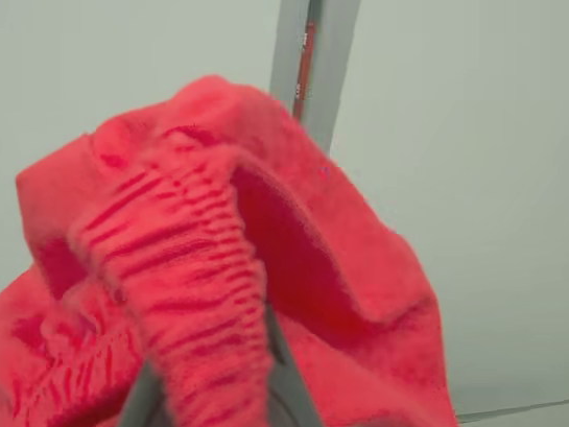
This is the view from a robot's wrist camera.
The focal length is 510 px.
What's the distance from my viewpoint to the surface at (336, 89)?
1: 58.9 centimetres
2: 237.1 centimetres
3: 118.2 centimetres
1

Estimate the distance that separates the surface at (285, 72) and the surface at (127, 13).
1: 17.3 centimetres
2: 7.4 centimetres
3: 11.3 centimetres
1

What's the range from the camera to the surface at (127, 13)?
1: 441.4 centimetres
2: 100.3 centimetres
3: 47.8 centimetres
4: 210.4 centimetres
3

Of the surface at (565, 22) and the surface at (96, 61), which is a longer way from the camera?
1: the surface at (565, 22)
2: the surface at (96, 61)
1

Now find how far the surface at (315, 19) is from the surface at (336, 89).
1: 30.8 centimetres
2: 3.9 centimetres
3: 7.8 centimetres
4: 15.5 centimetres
3

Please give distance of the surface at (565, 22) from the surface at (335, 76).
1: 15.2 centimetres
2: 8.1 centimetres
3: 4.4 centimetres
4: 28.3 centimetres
4

